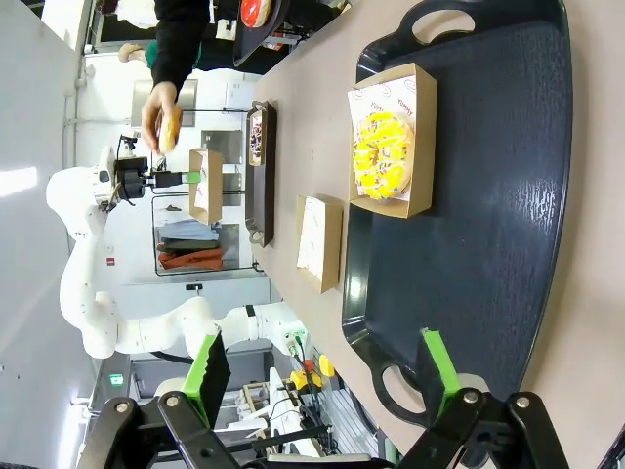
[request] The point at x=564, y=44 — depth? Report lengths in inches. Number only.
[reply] 6.3
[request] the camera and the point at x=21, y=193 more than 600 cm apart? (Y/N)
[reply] N
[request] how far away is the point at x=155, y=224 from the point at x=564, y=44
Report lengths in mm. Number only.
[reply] 4344
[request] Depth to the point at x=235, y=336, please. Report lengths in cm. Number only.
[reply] 107.6
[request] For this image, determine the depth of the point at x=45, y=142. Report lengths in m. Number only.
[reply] 2.759
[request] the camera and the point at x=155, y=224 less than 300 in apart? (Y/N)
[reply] Y
